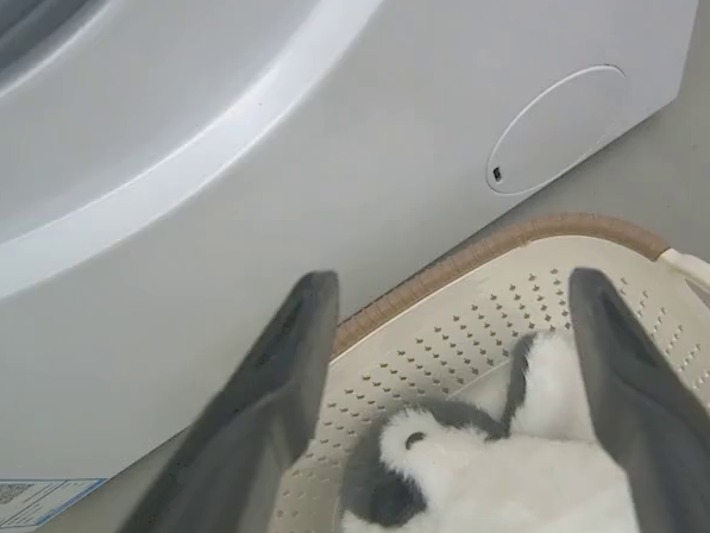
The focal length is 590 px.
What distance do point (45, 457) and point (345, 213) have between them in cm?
25.6

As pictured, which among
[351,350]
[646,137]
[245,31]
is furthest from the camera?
[646,137]

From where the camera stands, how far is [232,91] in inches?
10.28

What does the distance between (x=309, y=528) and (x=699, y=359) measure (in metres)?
0.268

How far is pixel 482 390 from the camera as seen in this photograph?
16.13 inches

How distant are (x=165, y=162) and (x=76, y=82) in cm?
4.9

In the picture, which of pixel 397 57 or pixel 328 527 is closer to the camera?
pixel 397 57

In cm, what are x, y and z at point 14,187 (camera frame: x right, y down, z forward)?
(-13.7, -3.2, 26.2)

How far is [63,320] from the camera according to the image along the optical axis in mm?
310

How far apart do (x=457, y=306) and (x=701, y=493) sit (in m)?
0.268

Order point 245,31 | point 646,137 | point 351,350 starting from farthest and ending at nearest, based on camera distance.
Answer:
point 646,137
point 351,350
point 245,31

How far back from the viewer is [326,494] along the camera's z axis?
41.1cm

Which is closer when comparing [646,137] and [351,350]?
[351,350]

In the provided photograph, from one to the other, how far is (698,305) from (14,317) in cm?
31.9

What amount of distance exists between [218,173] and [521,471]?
211 millimetres

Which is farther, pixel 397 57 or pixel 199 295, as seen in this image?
pixel 199 295

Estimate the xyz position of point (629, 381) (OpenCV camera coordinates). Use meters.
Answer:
(0.038, 0.016, 0.076)

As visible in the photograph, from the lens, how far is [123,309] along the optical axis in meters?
0.322

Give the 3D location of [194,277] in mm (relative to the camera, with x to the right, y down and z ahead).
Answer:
(-83, 7, 326)

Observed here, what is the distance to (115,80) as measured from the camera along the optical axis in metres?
0.241

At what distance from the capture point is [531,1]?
0.865 feet

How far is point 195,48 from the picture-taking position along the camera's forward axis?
0.242 m

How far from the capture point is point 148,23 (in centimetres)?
22.7
